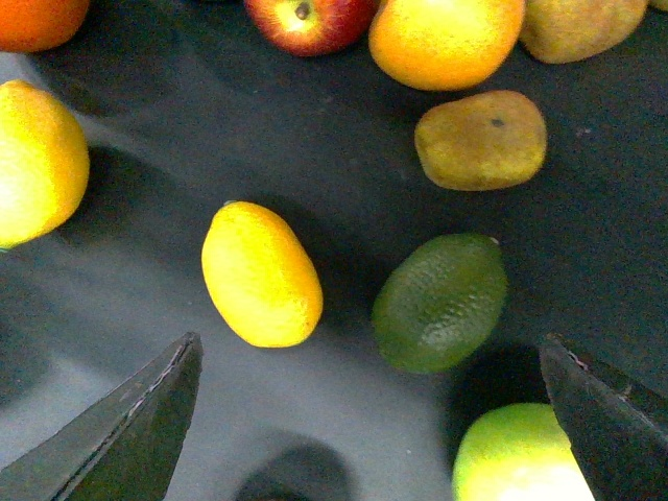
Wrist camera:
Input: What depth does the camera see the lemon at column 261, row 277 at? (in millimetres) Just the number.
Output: 192
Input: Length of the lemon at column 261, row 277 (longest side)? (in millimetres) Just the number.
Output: 78
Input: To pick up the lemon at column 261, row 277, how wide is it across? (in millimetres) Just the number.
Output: 51
